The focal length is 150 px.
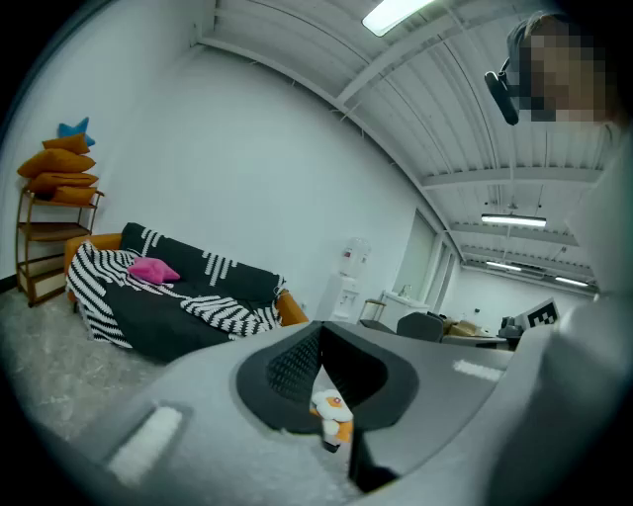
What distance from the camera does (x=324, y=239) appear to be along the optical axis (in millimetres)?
1677

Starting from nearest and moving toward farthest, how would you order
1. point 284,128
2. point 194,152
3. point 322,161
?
1. point 194,152
2. point 284,128
3. point 322,161

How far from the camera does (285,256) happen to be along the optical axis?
1484mm

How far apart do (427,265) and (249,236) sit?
4108 millimetres

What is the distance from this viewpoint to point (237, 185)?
1.180 metres

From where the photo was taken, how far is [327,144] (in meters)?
1.535

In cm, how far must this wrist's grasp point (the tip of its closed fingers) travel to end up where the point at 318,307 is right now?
175.7

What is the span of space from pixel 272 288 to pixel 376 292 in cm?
163.1

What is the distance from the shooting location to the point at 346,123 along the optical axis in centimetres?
161.2

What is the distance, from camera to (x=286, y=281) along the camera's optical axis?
152.0 cm

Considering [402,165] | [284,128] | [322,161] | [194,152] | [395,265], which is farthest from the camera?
[395,265]

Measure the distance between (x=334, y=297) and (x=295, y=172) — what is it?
1.383 m

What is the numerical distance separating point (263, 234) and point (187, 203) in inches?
29.01

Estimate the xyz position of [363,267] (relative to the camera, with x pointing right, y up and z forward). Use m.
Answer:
(0.510, -0.194, 1.665)

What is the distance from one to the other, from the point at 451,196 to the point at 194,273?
13.651ft

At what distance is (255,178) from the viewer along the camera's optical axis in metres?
1.243

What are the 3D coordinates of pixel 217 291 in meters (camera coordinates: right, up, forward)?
(-0.818, -0.328, 1.052)

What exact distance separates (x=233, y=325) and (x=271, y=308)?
0.592 metres

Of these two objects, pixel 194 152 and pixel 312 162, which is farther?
pixel 312 162

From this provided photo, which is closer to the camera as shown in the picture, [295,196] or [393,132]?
[295,196]

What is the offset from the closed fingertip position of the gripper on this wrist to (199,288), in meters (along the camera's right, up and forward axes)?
(-0.941, -0.242, 0.863)

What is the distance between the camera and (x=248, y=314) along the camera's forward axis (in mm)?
895

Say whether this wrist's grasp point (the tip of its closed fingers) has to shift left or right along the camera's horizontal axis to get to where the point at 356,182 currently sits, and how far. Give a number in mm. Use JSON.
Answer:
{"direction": "right", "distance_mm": 475}

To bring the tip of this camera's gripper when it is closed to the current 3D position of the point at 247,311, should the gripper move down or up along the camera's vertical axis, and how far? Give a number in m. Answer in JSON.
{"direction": "down", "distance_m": 0.361}

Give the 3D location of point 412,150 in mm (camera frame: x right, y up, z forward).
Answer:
(1448, 1540, 1834)

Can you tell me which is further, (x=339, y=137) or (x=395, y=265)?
(x=395, y=265)

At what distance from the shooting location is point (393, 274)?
2402 mm
